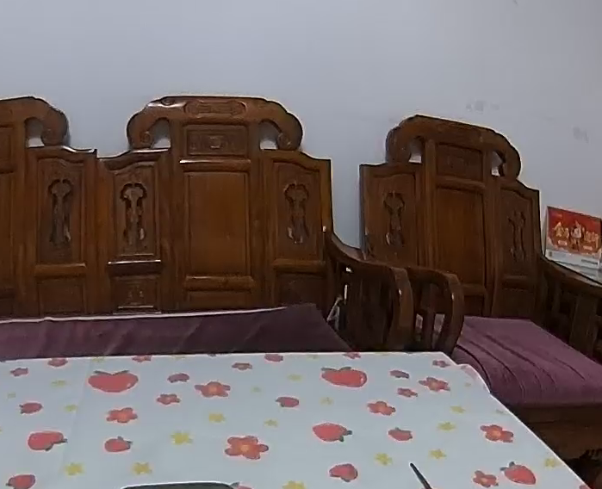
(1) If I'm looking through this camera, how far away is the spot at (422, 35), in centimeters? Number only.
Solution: 173.3
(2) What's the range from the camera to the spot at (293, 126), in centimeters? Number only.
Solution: 164.3
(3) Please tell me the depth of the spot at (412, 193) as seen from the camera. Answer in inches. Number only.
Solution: 68.5
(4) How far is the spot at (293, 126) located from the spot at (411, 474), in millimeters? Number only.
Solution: 1233
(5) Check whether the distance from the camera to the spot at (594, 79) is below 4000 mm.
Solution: Yes.
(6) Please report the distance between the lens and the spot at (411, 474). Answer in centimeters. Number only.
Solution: 60.4
